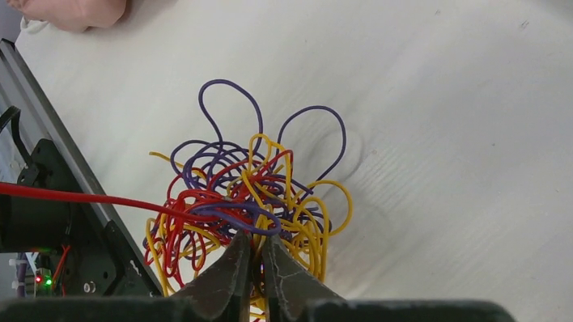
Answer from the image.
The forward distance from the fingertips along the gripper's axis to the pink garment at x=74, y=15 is 245 mm.
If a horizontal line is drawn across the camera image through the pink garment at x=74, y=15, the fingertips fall below it.
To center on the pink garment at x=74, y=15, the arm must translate left.
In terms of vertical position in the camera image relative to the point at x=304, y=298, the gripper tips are further up.
